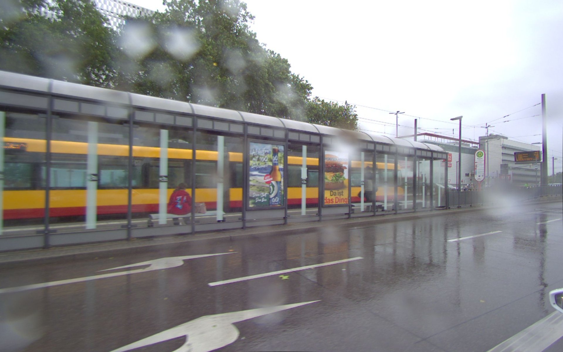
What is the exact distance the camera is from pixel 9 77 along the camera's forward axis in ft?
17.3

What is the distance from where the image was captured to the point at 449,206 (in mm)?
13900

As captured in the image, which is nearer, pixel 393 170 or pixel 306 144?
pixel 306 144

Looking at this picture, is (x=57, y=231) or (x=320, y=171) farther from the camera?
(x=320, y=171)

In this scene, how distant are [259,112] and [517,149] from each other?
84.4ft

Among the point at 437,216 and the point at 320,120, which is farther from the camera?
the point at 320,120

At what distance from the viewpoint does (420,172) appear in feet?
42.3

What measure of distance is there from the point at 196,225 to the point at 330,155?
15.8ft

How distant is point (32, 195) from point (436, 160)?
1663 cm

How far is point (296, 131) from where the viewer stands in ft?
28.9

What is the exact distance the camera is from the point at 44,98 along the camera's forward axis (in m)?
5.42

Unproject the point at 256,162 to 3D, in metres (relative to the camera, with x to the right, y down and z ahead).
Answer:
(-0.76, -0.41, 8.01)

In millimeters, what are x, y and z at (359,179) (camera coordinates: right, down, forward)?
(2768, 65, 10526)

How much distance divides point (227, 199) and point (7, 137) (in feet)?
27.8

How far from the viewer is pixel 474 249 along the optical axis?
55.1ft

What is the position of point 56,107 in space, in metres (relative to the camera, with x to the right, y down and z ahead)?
(-4.32, -1.29, 5.49)

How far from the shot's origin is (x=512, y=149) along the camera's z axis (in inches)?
962

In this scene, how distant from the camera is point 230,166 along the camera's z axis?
48.7 ft

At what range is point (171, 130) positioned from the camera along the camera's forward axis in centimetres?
836

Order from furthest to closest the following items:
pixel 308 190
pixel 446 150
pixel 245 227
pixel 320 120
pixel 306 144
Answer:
1. pixel 320 120
2. pixel 308 190
3. pixel 446 150
4. pixel 306 144
5. pixel 245 227

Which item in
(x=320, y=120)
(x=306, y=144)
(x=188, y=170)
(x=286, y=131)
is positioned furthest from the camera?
(x=320, y=120)

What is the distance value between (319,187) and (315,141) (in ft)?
4.68

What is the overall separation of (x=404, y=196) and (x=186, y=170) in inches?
362
